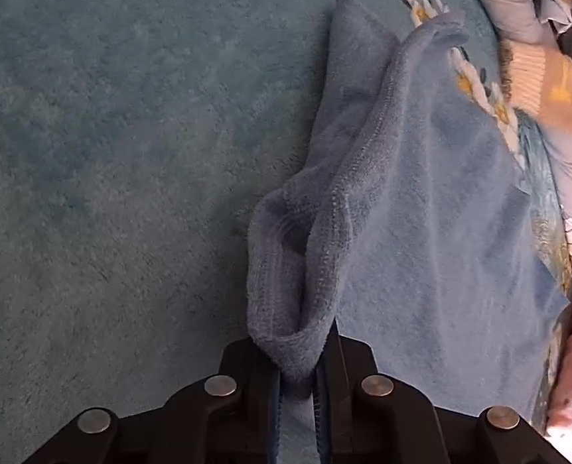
Input: Depth to the spot at pixel (372, 394), please. Tell me briefly.
Output: 7.7 centimetres.
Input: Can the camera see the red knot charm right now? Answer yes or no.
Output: No
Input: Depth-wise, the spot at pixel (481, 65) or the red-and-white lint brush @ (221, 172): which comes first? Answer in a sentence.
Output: I can't find the red-and-white lint brush in this picture.
Input: Where in the image can you see the blue towel?
Output: (423, 209)
Input: camera to the spot at pixel (93, 154) distance pls
Tell me briefly.
Output: Estimated at 9.9 centimetres.
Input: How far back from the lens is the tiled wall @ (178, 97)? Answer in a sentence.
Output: I don't see a tiled wall.
